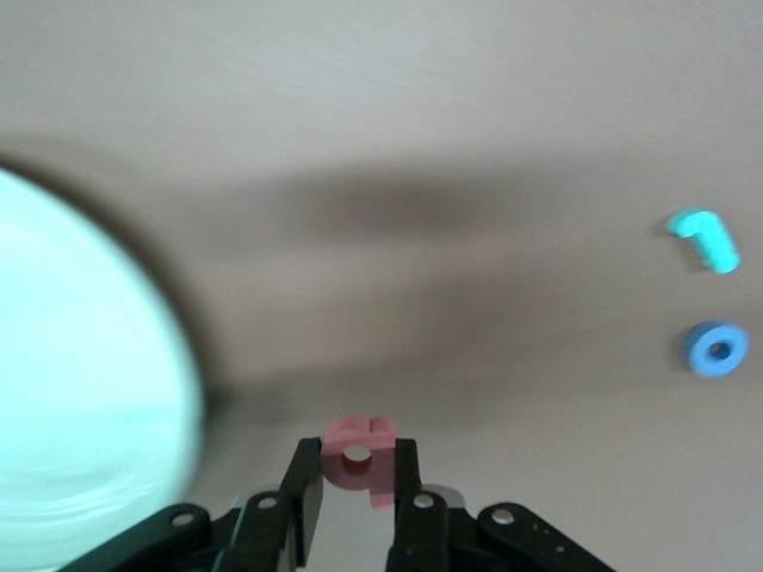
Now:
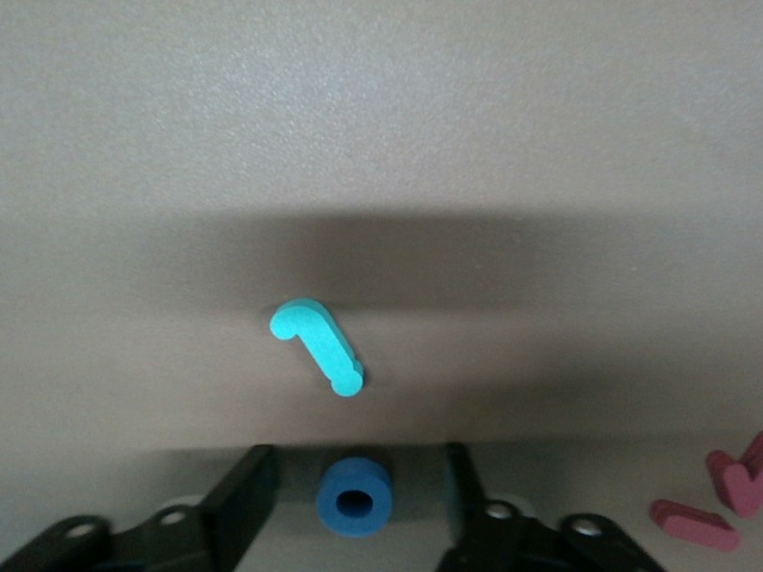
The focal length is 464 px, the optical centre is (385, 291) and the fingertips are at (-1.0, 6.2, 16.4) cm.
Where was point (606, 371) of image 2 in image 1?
out of view
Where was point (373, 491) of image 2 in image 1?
[737, 339]
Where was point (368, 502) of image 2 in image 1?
[729, 349]
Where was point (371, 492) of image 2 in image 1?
[731, 341]
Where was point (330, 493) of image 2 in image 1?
[701, 347]
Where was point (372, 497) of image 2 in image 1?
[732, 345]
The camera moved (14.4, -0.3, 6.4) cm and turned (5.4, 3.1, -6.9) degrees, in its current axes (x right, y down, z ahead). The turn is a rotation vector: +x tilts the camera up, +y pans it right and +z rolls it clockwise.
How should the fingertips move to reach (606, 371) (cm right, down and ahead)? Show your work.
Same point in image 1: out of view, so can't triangulate
Depth: about 14.4 cm
Right of the camera = (x - centre x) * depth / focal length = (606 - 385) * 14.4 / 464 = 6.9 cm
Down from the camera = (y - centre y) * depth / focal length = (371 - 291) * 14.4 / 464 = 2.5 cm
From the fingertips = (right, down, depth) - fingertips = (6.9, 2.5, 14.4) - (-1.0, 6.2, 16.4) = (7.9, -3.7, -2.0) cm
Between the fingers? no
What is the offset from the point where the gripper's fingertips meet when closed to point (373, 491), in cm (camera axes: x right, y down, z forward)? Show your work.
Same point in image 1: (737, 339)
Lens distortion: small
Without the rotation = (737, 339) rotated by (-5.4, -3.1, 6.9) degrees = (694, 421)
Parallax in x = 694 - 373 = 321 px
Pixels from centre = 694 - 385 = 309 px
Depth = (focal length * move right - pixels from centre * move ahead) / parallax = (464 * 14.4 - 309 * 6.4) / 321 = (6681.6 - 1977.6) / 321 = 4704 / 321 = 14.7 cm
Right of the camera = (x - centre x) * depth / focal length = (373 - 385) * 14.7 / 464 = -0.4 cm
Down from the camera = (y - centre y) * depth / focal length = (491 - 291) * 14.7 / 464 = 6.3 cm
From the fingertips = (right, down, depth) - fingertips = (-0.4, 6.3, 14.7) - (-1.0, 6.2, 16.4) = (0.6, 0.1, -1.7) cm
Between the fingers? yes
